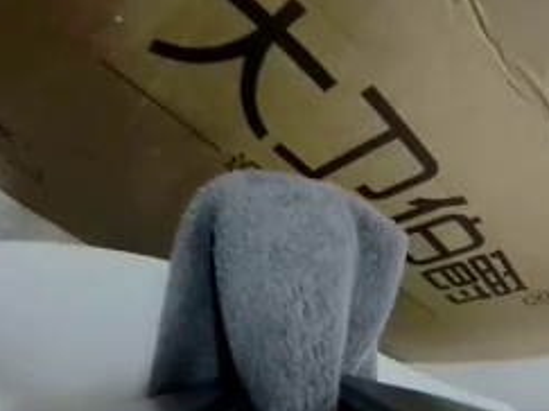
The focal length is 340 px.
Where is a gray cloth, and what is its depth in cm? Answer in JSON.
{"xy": [283, 281], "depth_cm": 9.6}
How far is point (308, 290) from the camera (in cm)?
9.5
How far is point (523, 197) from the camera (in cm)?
19.1
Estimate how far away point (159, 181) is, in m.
0.26
